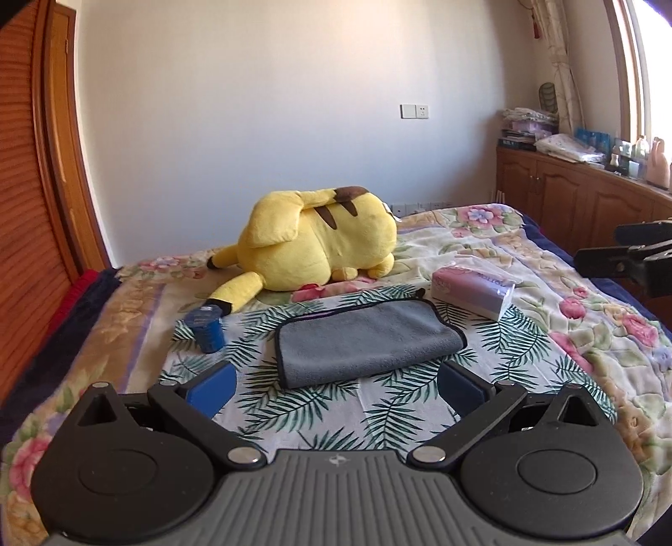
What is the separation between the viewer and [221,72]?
1.202 m

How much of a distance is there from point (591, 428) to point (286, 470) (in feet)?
0.253

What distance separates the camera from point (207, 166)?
1.435 m

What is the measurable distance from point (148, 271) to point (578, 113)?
2.146m

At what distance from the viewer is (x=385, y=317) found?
1.783ft

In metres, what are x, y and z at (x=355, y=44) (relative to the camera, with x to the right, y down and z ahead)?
(0.082, -1.276, 1.248)

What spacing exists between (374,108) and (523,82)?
3.530 feet

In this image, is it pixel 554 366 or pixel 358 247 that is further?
pixel 358 247

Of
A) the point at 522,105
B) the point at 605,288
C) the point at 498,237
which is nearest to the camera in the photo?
the point at 605,288

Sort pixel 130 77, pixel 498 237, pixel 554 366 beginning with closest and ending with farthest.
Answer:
pixel 554 366 < pixel 498 237 < pixel 130 77

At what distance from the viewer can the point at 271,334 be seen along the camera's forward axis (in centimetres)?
53.8

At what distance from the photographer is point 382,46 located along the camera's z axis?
1.269 metres

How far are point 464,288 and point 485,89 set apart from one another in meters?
1.640

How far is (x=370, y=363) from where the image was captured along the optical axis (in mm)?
436

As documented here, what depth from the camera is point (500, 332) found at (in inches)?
19.38

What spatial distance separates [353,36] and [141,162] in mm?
1304

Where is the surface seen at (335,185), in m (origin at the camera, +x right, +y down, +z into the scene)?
(-0.021, -0.567, 1.619)

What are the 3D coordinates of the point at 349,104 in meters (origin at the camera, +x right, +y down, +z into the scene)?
(0.050, -0.965, 1.417)

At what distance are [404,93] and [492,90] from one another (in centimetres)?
60.6

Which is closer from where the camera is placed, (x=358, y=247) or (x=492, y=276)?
(x=492, y=276)

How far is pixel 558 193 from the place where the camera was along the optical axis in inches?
48.77

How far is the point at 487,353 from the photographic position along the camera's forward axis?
45.1cm

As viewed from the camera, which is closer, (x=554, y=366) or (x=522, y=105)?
(x=554, y=366)
